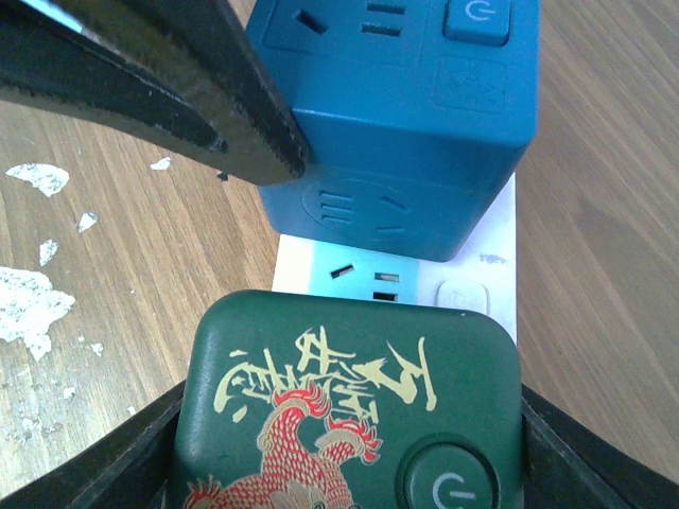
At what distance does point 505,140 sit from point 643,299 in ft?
0.447

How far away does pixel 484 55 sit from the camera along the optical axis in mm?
80

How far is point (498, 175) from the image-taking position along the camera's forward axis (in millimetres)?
82

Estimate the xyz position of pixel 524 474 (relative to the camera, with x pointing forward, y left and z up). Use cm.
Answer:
(6.9, -3.1, -3.7)

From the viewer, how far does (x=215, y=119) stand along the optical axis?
6.4 cm

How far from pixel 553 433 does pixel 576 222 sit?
136 millimetres

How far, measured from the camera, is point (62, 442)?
146 millimetres

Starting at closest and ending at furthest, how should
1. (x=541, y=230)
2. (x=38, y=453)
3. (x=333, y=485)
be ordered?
(x=333, y=485) → (x=38, y=453) → (x=541, y=230)

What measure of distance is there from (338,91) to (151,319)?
0.124m

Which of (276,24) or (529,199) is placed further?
(529,199)

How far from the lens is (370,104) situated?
7.6 centimetres

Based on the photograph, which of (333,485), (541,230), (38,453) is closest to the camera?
(333,485)

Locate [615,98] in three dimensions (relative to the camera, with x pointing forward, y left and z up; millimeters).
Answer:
(196, -131, 75)

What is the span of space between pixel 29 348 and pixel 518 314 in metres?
0.189

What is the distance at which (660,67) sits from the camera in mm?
202

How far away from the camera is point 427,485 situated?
0.062 metres

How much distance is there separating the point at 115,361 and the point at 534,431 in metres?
0.147

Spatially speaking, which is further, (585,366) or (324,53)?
(585,366)

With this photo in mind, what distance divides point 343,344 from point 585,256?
0.474ft

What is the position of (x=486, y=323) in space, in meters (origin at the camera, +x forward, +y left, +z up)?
(0.071, -0.025, -0.012)

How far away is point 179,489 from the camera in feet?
0.210

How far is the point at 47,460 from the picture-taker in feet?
0.474

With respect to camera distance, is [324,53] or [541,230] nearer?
[324,53]
